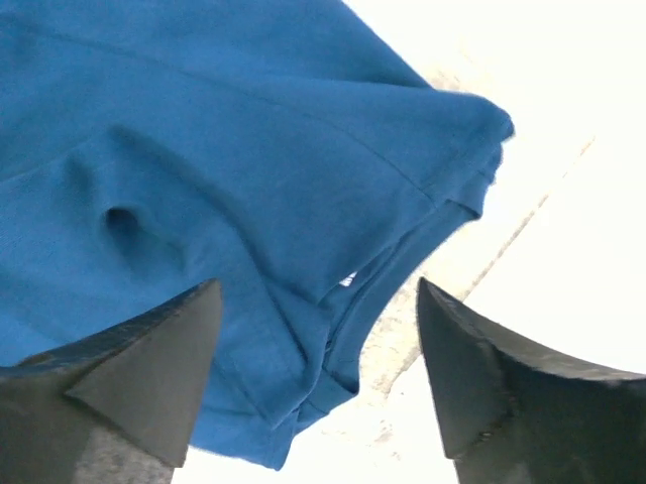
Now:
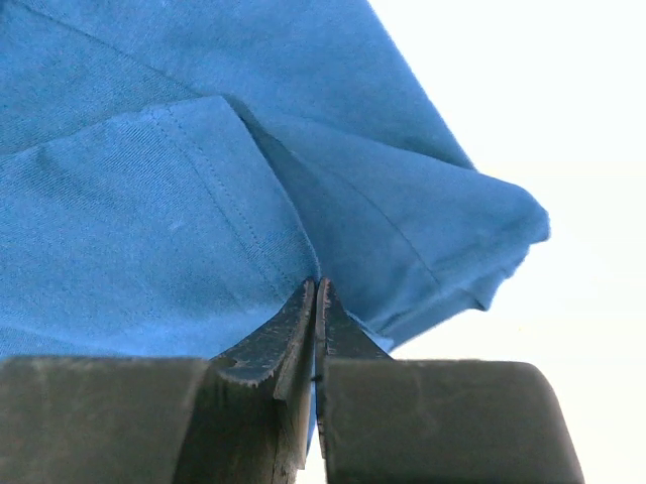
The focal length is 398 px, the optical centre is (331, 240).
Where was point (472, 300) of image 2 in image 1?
[466, 209]
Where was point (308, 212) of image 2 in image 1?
[303, 158]
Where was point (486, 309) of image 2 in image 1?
[479, 215]
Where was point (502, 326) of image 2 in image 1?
[500, 233]
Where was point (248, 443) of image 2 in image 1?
on the gripper
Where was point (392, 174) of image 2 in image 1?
[364, 107]
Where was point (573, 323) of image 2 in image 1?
[564, 217]
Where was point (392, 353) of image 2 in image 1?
[409, 278]
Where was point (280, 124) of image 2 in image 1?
[262, 84]
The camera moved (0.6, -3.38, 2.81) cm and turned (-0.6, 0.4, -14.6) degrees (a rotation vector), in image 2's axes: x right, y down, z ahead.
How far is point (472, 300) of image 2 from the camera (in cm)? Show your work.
Same point in image 1: (466, 209)
Lens distortion: small
Without the rotation = (466, 209) rotated by (0.6, -0.4, 14.6) degrees = (467, 240)
Parallax in y = 240 - 300 = -60 px
Pixels from centre = 240 - 240 = 0 px
Depth = (focal length × move down - pixels from centre × move ahead) / parallax = (398 × (-3.38) - 0 × 2.81) / (-60) = (-1345.24 - 0) / (-60) = -1345.24 / (-60) = 22.4 cm
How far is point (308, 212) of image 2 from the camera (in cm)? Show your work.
Same point in image 1: (303, 158)
Lens distortion: small
Without the rotation = (303, 158) rotated by (0.6, -0.4, 14.6) degrees = (322, 149)
Parallax in y = 149 - 212 = -63 px
Pixels from centre = 149 - 240 = -91 px
Depth = (focal length × move down - pixels from centre × move ahead) / parallax = (398 × (-3.38) - (-91) × 2.81) / (-63) = (-1345.24 - (-255.71)) / (-63) = -1089.53 / (-63) = 17.3 cm
